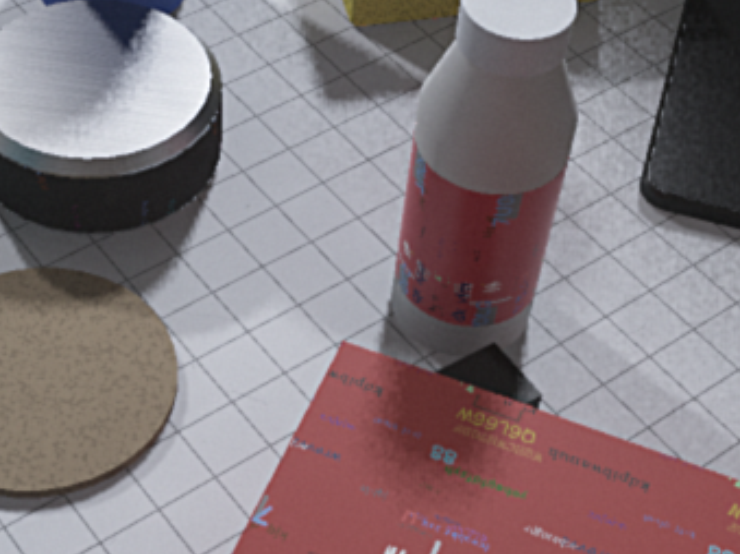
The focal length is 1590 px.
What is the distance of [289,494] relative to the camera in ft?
1.302

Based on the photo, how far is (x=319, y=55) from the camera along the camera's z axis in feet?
1.919

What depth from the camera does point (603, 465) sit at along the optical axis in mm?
411

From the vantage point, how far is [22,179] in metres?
0.499

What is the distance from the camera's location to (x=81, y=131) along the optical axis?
499mm

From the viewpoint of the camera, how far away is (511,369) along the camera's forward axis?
46.6 cm

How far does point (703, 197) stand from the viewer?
0.540 meters

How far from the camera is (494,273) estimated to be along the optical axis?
0.468m

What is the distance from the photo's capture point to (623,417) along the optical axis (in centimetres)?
48.6
